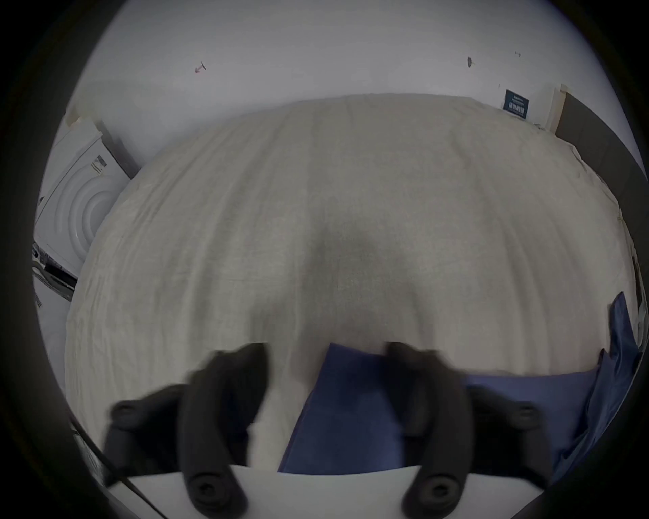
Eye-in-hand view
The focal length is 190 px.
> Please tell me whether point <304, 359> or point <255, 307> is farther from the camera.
Point <255, 307>
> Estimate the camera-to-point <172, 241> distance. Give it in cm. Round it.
About 20 centimeters
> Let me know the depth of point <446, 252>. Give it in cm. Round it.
About 14 centimeters
